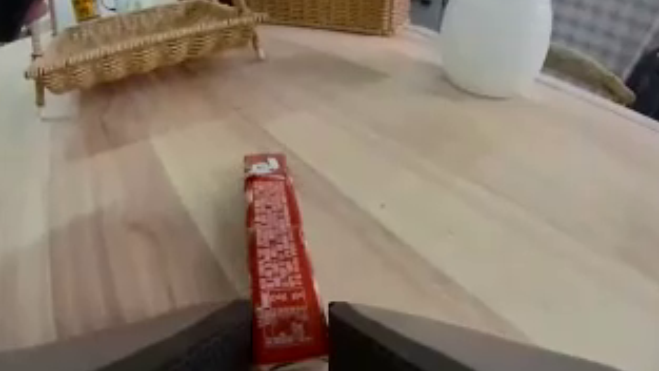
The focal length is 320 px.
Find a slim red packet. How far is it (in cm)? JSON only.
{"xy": [278, 249], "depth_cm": 11.9}
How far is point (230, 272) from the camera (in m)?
0.132
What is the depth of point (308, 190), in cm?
17.4
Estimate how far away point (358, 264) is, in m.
0.133
